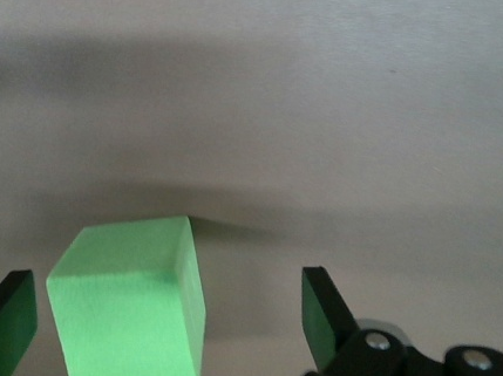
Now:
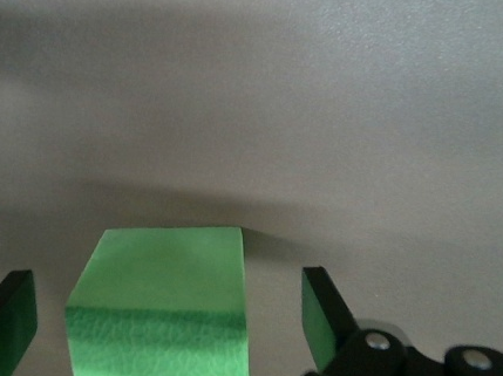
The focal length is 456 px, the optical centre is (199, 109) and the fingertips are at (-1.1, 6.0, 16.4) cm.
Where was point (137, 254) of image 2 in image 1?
[105, 242]
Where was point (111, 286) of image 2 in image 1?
[81, 265]
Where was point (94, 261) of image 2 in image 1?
[71, 250]
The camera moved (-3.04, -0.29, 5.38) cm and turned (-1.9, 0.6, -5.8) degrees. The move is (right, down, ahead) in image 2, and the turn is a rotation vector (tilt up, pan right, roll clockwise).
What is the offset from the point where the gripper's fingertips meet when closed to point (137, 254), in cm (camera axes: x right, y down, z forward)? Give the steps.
In image 1: (105, 242)
Lens distortion: small
Without the rotation = (105, 242) rotated by (1.9, -0.6, 5.8) degrees = (89, 216)
Disparity in x = 89 − 137 = -48 px
Pixels from centre = 89 − 199 = -110 px
Depth = (focal length × move right − pixels from centre × move ahead) / disparity = (456 × (-3.04) − (-110) × 5.38) / (-48) = (-1386.24 − (-591.8)) / (-48) = -794.44 / (-48) = 16.6 cm
Right of the camera = (x − centre x) × depth / focal length = (137 − 199) × 16.6 / 456 = -2.3 cm
Down from the camera = (y − centre y) × depth / focal length = (254 − 109) × 16.6 / 456 = 5.3 cm
Offset = (right, down, depth) − fingertips = (-2.3, 5.3, 16.6) − (-1.1, 6.0, 16.4) = (-1.2, -0.7, 0.2) cm
Between the fingers? yes
